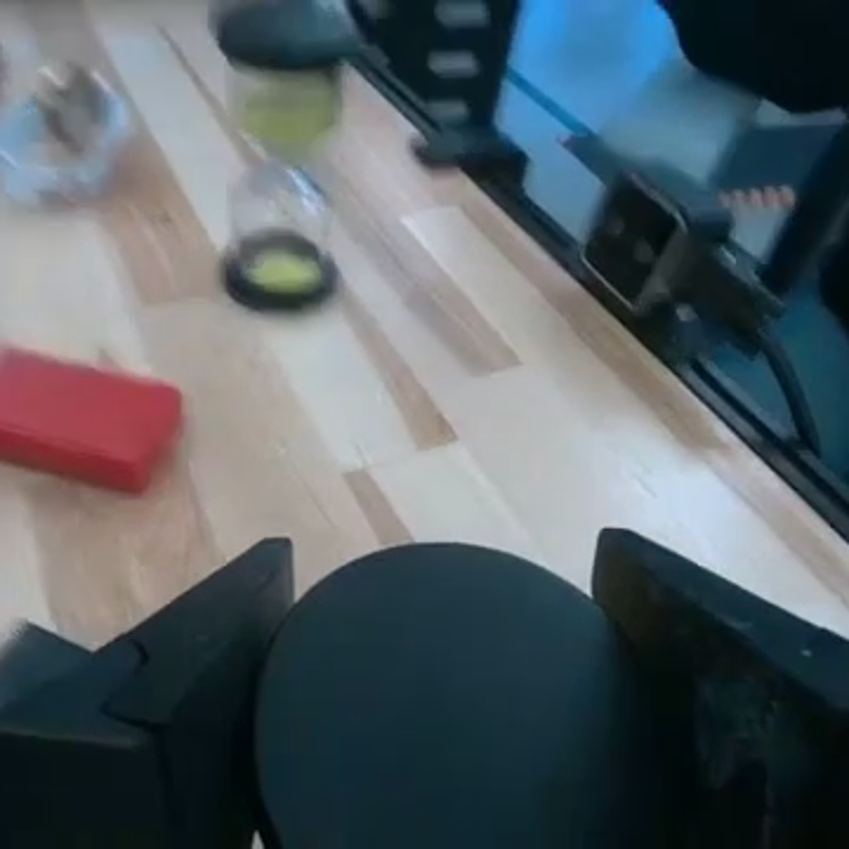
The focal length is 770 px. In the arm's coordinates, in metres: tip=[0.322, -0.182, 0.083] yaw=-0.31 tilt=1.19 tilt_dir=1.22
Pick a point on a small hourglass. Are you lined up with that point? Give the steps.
Small hourglass: pixel (286, 38)
Spot straight below the gripper: (390, 819)
Offset right in the picture ≈ -0.041 m
Offset up in the picture ≈ 0.181 m
Picture right, in the arm's axes = (cos(yaw), sin(yaw)) = (cos(-0.31), sin(-0.31)) = (0.952, -0.305)
Picture up, in the arm's axes = (-sin(yaw), cos(yaw)) = (0.305, 0.952)
Move = offset right × picture right + offset up × picture up = -0.041 × (0.952, -0.305) + 0.181 × (0.305, 0.952) = (0.016, 0.185) m
New position = tip + move = (0.322, -0.182) + (0.016, 0.185) = (0.338, 0.003) m
Distance to move = √(0.016² + 0.185²) = 0.186 m
Lined up (within 0.02 m)? 0.186 ≥ 0.02, so no
